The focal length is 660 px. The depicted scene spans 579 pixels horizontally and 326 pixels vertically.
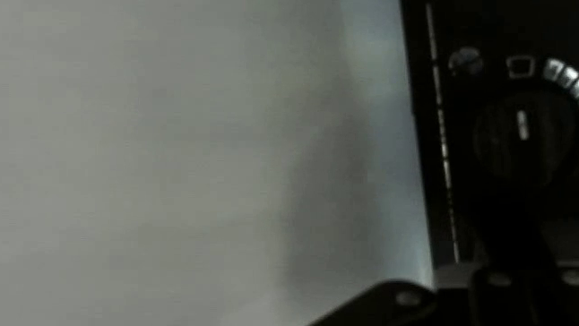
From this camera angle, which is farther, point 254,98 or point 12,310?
point 254,98

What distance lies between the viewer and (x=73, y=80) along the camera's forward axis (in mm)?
106

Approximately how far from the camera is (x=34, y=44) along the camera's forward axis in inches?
3.97

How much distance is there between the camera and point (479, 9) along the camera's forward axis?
0.149 metres

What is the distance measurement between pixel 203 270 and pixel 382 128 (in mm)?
60

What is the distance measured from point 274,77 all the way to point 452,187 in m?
0.055

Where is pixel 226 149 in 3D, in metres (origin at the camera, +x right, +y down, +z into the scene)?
(-0.012, -0.003, 0.129)

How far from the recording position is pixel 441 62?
0.154 metres

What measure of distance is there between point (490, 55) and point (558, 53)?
1.6 cm

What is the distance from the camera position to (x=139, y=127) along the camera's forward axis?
0.115 metres

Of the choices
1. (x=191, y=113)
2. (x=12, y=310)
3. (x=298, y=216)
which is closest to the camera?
(x=12, y=310)

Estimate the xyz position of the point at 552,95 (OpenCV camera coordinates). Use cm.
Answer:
(6.2, -1.6, 14.9)

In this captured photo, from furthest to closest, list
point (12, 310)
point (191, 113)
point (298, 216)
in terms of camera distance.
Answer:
point (298, 216) → point (191, 113) → point (12, 310)

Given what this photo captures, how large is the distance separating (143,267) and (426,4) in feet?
0.283

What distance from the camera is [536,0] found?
14.6 cm

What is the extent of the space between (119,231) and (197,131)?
0.076ft

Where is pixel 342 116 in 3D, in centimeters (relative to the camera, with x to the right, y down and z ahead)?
(1.3, -1.1, 15.5)

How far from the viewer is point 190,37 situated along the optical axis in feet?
0.401

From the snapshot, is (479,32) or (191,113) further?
(479,32)

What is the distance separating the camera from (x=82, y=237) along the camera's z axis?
107 mm

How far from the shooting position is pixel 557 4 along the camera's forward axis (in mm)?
146

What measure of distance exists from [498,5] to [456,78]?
0.019 m

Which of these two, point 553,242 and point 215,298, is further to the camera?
point 553,242
